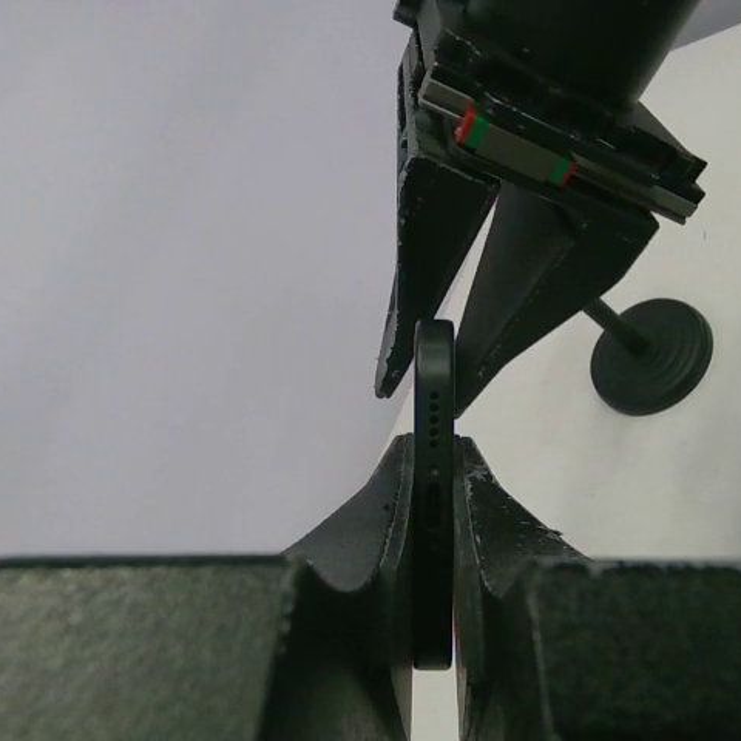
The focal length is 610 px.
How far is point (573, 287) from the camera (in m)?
0.17
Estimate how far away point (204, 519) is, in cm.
65.1
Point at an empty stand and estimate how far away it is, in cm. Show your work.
Location: (652, 355)
Edge pixels: (591, 359), (713, 353)
Apparent size = √((713 - 591)² + (359 - 353)²) = 122 px
Actual size ≈ 10.9 cm
Distance = focal length × actual size / apparent size = 610 × 10.9 / 122 = 54.5 cm
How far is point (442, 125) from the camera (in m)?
0.15
